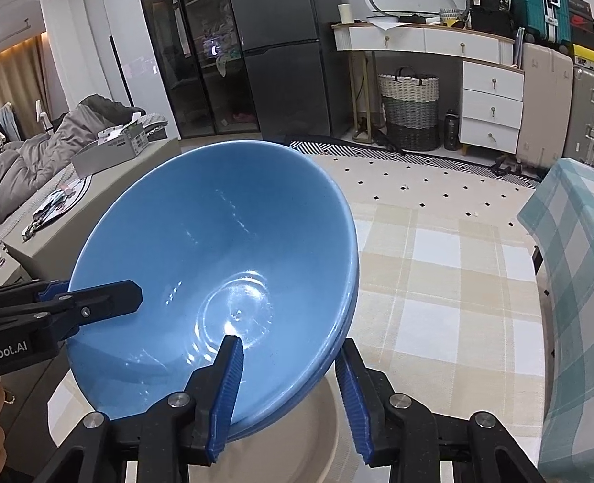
please estimate depth for point x=258, y=60

5.0ft

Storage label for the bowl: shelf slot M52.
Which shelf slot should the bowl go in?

The bowl should go in shelf slot M52.

Which sits closer to the camera, the beige checked tablecloth at x=442, y=301 or point x=103, y=403, in this frame?

Point x=103, y=403

What is the distance between the camera and the pale beige bowl at x=275, y=469?

0.6ft

What's the straight distance from point x=103, y=403 over to the pale beige bowl at x=275, y=469?

0.5ft

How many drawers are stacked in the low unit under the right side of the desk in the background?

There are three drawers in the stack.

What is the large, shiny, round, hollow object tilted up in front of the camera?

It is a bowl.

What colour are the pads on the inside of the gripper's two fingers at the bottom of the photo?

Dark blue

